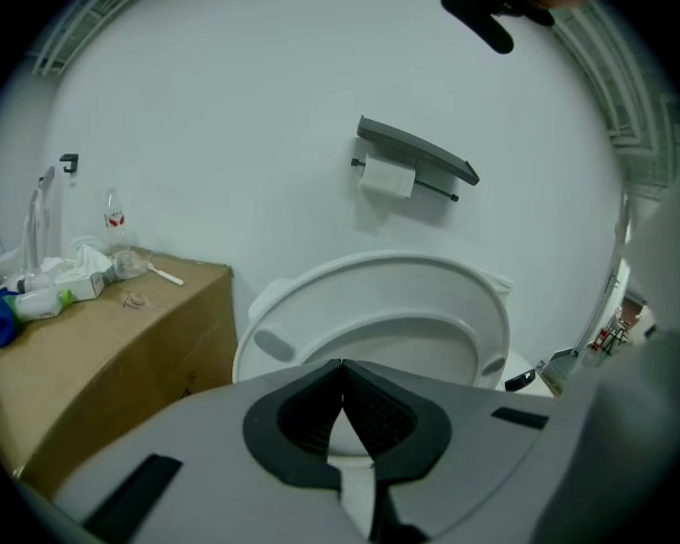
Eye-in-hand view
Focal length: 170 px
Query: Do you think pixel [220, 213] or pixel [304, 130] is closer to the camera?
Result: Pixel [304, 130].
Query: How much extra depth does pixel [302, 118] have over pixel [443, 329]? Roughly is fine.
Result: About 0.15 meters.
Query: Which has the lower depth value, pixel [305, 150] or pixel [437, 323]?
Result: Pixel [437, 323].
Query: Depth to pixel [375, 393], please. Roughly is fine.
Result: About 0.07 meters.
